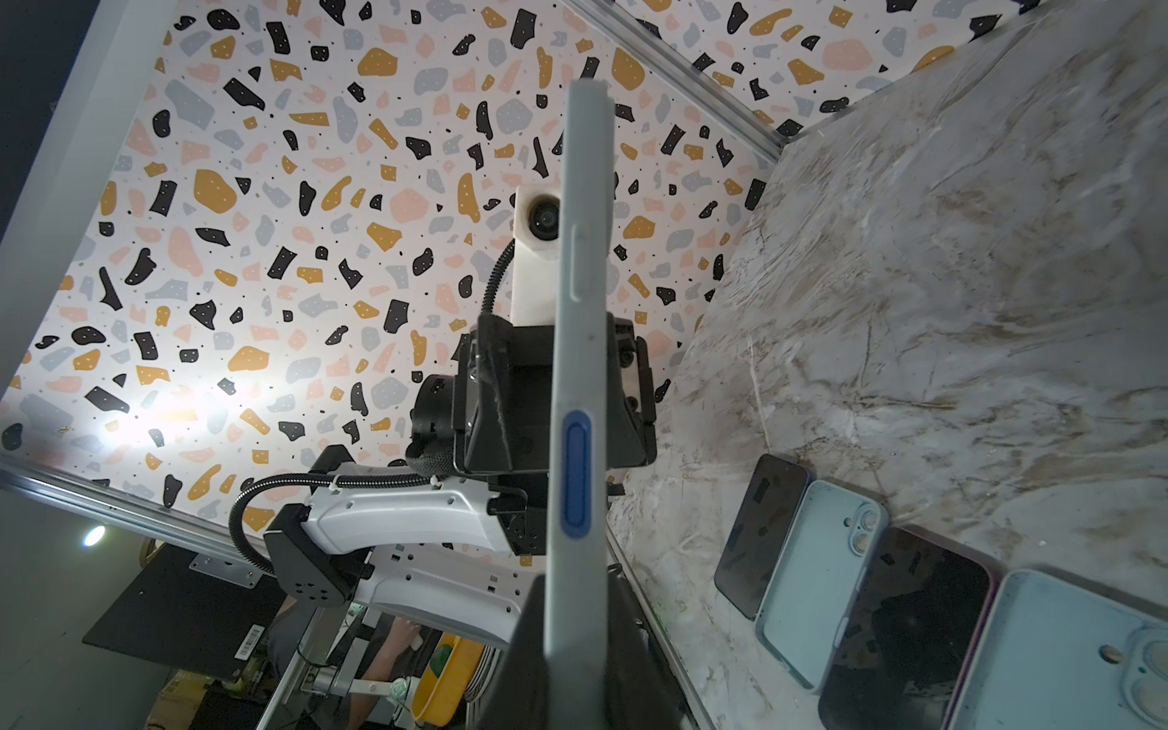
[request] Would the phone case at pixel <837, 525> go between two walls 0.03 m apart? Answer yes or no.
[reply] no
